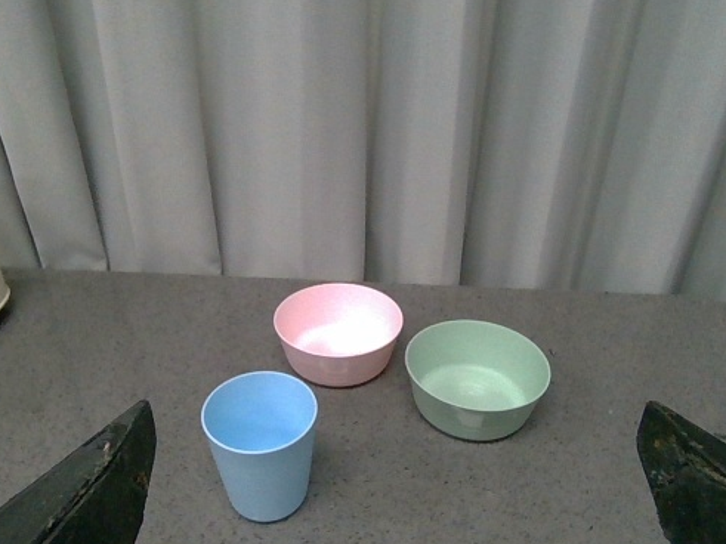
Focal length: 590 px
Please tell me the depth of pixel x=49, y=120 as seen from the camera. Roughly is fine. 24 inches.
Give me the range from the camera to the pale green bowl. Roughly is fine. 22 inches.
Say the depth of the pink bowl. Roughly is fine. 24 inches.
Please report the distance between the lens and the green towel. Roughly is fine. No green towel visible.
